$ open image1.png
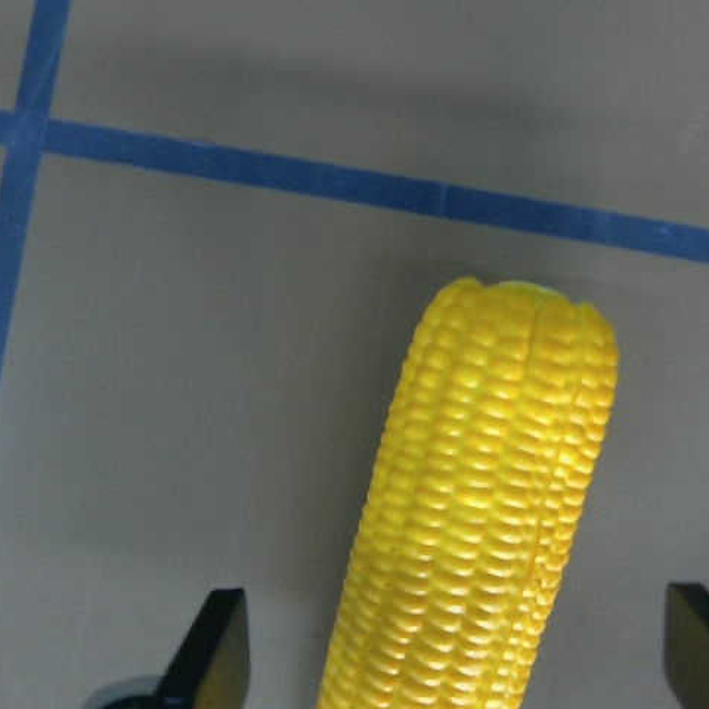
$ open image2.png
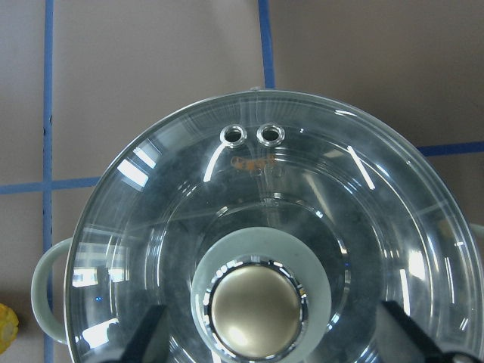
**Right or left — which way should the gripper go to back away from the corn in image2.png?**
right

